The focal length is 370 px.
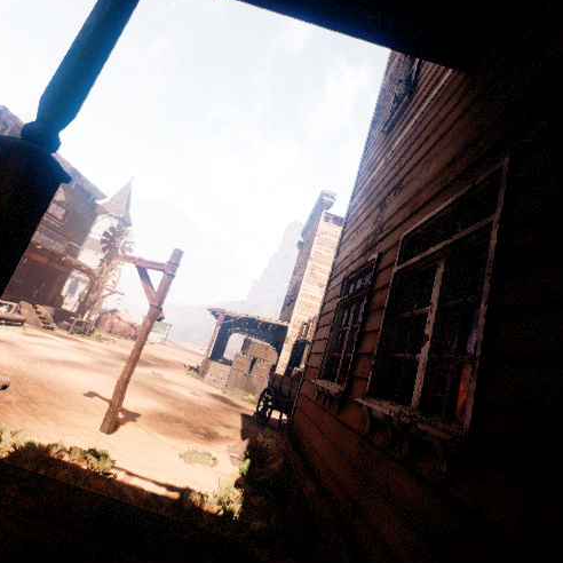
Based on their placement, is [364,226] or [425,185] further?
[364,226]

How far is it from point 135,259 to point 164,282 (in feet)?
3.35

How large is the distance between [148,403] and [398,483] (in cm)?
873

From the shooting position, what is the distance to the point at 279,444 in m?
9.58

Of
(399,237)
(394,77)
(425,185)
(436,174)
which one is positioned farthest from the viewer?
(394,77)

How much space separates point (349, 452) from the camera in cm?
314

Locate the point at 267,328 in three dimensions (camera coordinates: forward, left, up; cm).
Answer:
(2555, 101, -321)

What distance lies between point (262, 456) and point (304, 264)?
16624 mm

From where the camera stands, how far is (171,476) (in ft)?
17.9

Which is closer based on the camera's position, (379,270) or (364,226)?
(379,270)

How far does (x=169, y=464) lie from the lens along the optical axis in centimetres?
592

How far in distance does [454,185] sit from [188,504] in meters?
4.64

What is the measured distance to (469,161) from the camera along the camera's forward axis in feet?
8.18

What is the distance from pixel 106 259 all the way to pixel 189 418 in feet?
76.1

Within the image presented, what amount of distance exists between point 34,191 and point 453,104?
10.7 ft

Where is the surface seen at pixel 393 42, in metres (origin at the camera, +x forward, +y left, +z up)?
(2.87, -0.91, 1.95)

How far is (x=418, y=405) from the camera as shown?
2348 millimetres

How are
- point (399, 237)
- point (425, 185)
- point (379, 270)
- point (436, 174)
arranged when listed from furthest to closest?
point (379, 270), point (399, 237), point (425, 185), point (436, 174)

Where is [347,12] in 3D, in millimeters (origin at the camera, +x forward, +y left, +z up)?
(2766, -527, 2148)

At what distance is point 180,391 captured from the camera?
13.1 meters

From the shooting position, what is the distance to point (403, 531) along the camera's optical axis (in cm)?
207

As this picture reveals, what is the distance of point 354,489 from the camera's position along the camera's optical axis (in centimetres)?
284

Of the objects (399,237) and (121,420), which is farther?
(121,420)
